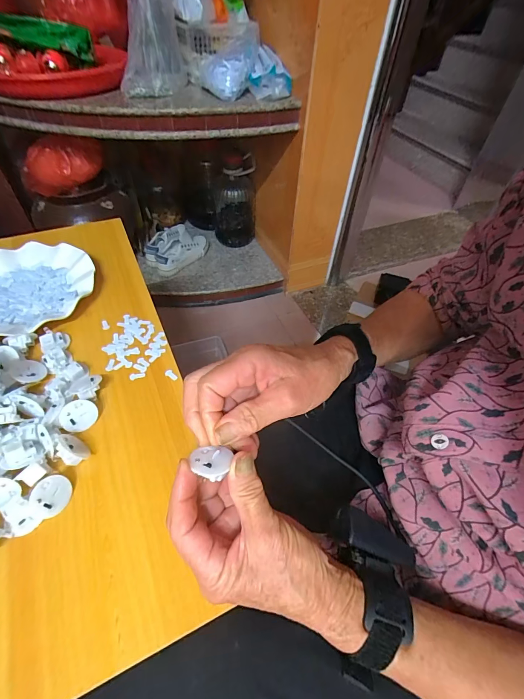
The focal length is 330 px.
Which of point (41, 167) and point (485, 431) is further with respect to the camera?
point (41, 167)

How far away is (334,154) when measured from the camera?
35.56 inches

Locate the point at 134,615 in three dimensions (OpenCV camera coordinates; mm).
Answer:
(-94, 194, 239)

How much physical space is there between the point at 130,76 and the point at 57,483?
93.8 centimetres

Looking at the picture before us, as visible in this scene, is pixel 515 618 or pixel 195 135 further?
pixel 195 135

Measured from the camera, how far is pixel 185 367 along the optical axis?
3.270 feet

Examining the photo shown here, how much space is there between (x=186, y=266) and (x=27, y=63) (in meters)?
0.639

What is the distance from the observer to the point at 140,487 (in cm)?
29.7

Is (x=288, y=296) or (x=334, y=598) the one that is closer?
(x=334, y=598)

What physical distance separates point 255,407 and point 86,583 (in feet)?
0.609

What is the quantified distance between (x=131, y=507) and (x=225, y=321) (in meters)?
0.987

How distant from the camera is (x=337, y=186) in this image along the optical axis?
3.290 feet

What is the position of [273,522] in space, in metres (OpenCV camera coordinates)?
(0.007, 0.118, 0.222)

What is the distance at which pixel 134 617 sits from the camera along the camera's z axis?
0.780ft

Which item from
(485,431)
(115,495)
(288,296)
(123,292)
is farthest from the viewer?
(288,296)

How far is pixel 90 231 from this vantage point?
0.547 m

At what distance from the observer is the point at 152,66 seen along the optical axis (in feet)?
2.766

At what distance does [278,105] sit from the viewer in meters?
0.797

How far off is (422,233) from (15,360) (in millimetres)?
1570

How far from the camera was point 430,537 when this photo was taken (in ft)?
0.919

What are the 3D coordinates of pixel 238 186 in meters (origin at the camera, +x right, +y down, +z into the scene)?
(-0.083, -0.586, 1.180)

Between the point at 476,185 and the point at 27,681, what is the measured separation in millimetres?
2016

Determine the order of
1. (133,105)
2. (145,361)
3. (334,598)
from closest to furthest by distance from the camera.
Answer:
(334,598), (145,361), (133,105)
